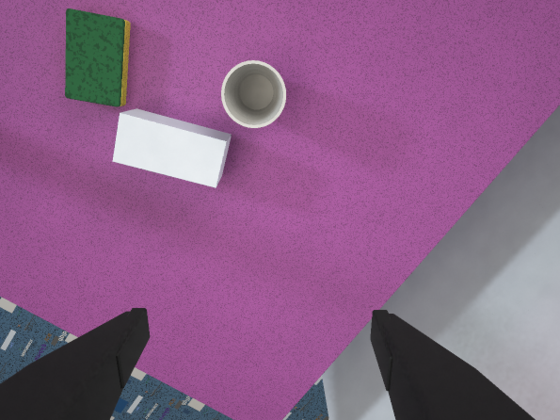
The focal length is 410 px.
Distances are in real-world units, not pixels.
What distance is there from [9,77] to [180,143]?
225mm

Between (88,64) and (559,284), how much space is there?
645 mm

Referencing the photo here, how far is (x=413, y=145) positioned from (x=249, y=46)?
0.23 m

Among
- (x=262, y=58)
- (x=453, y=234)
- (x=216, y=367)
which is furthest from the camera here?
(x=453, y=234)

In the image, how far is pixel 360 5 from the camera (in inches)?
18.52

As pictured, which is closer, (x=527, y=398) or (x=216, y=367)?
(x=527, y=398)

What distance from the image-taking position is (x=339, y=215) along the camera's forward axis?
1.793 ft

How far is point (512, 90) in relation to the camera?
1.648 ft

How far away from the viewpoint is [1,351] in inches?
61.08

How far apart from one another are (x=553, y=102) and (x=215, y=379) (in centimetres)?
59.1

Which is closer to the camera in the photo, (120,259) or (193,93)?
(193,93)

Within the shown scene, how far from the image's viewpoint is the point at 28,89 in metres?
0.49

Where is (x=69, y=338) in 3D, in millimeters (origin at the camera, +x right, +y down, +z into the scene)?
(-786, 479, 1539)

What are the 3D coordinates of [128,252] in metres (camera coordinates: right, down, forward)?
(-0.204, 0.058, 0.558)

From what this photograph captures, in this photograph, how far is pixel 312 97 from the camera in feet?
1.64

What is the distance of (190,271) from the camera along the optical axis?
568mm

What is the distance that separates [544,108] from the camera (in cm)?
50.9
